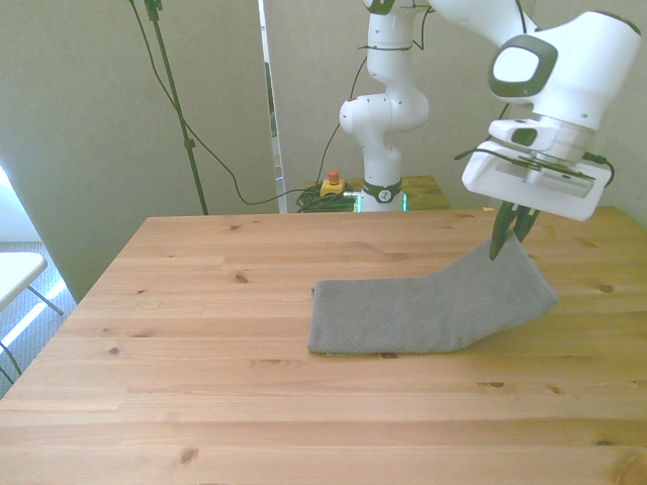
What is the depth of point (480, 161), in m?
0.550
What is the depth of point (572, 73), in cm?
49.3
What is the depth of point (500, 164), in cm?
55.7
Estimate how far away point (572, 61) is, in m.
0.493
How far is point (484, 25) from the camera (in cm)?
68.6
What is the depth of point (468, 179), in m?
0.566
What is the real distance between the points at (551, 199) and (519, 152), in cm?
9.6
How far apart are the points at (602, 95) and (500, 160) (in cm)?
13.5
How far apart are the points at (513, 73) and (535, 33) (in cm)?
6.1
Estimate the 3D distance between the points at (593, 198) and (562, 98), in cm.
16.0
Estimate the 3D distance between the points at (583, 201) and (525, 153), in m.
0.126
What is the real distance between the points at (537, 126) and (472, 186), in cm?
11.0
